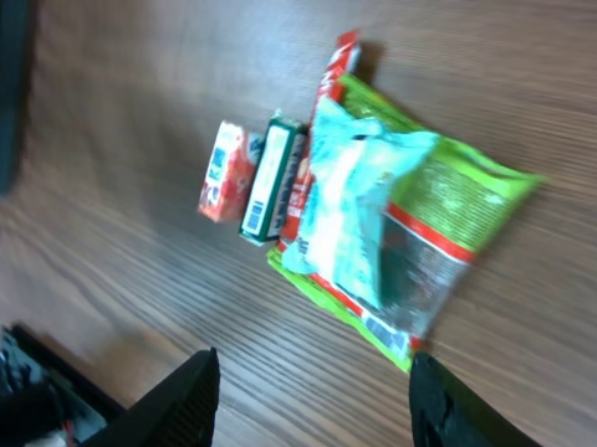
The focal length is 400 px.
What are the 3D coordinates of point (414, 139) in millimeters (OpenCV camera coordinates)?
(68, -49, 233)

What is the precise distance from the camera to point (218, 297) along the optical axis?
382mm

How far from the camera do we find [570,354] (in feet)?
0.80

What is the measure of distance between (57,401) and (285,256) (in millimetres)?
356

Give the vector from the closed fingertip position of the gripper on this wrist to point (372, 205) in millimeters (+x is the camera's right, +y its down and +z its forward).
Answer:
(42, -46, 152)

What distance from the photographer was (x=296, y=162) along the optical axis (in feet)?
0.99

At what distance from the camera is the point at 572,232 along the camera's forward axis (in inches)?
9.35

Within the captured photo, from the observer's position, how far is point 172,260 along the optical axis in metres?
0.41

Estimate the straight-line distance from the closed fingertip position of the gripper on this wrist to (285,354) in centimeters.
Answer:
26.7

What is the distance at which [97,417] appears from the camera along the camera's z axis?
0.45 m

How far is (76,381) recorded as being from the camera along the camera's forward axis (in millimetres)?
490

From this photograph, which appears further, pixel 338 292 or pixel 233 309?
pixel 233 309

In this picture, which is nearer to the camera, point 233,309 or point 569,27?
point 569,27

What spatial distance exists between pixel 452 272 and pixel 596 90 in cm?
13.6

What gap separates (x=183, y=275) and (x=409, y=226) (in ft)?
0.79

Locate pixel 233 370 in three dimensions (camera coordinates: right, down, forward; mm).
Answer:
(-61, 138, 380)

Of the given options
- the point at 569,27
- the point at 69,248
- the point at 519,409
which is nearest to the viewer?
the point at 569,27

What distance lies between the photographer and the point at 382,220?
0.841 ft

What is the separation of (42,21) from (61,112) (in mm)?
114

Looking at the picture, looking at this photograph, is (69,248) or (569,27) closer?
(569,27)

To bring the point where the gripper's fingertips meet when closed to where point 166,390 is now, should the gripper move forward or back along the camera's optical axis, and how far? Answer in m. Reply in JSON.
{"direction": "back", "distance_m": 0.022}

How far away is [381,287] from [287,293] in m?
0.10

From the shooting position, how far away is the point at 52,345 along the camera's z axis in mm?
528

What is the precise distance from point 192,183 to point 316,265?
0.17m

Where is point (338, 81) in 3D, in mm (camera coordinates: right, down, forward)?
(28, -99, 279)

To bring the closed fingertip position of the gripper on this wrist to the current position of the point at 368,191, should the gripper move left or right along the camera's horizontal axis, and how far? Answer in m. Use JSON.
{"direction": "right", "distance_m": 0.039}

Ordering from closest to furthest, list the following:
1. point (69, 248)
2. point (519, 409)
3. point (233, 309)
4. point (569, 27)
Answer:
point (569, 27), point (519, 409), point (233, 309), point (69, 248)
